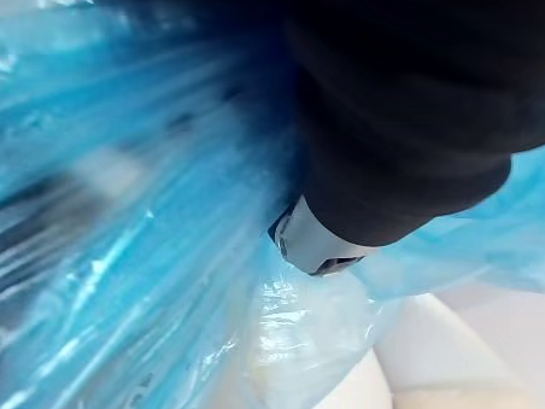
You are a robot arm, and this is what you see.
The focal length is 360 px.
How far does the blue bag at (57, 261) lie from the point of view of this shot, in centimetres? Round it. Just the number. 12
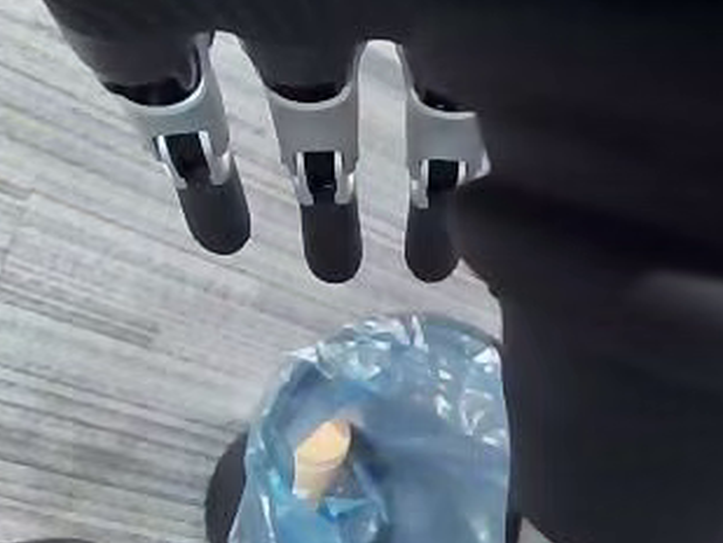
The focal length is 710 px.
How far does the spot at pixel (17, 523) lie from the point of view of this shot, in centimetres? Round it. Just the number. 54
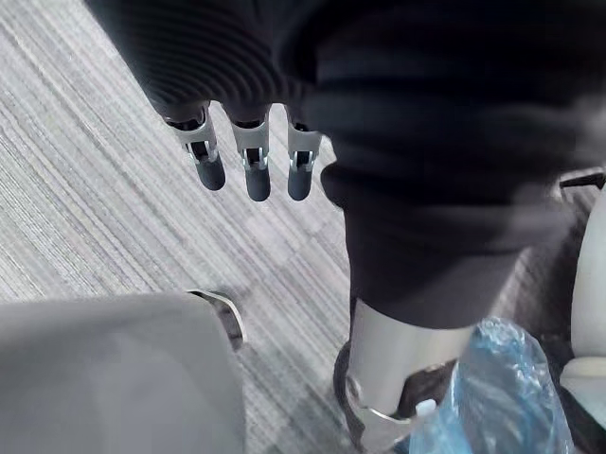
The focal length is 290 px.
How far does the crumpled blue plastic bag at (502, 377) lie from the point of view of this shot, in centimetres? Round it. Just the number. 35
